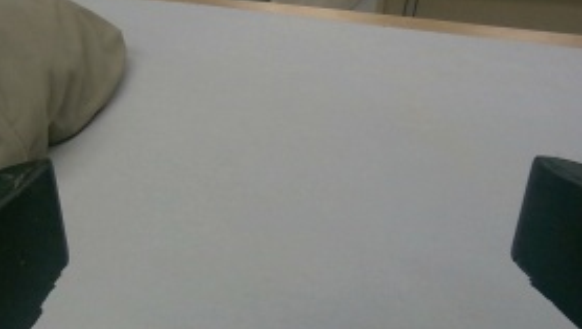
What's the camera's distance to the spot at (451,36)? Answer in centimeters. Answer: Depth: 40.4cm.
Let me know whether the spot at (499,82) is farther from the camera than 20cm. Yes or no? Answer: Yes
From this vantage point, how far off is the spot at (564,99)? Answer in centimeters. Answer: Somewhere near 30.5cm.
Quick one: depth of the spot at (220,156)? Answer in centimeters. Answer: It's about 25.5cm away.
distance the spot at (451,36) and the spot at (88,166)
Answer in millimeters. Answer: About 315mm, straight-line.
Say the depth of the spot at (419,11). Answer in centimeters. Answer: Somewhere near 150.2cm.
